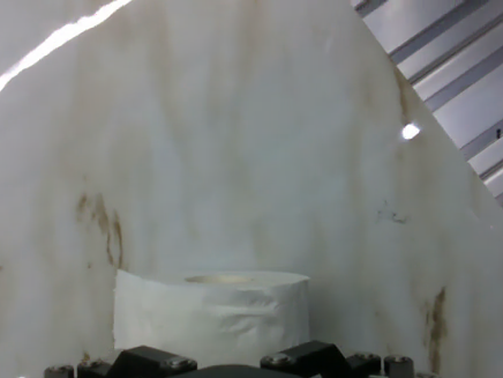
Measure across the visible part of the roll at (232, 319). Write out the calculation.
Physical span ≈ 10.6 cm
Endpoints: (114, 318), (307, 320)
Span in pixels = √((307 - 114)² + (320 - 318)²) = 193 px
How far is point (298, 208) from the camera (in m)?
0.353
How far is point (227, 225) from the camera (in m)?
0.354
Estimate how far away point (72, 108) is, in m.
0.362
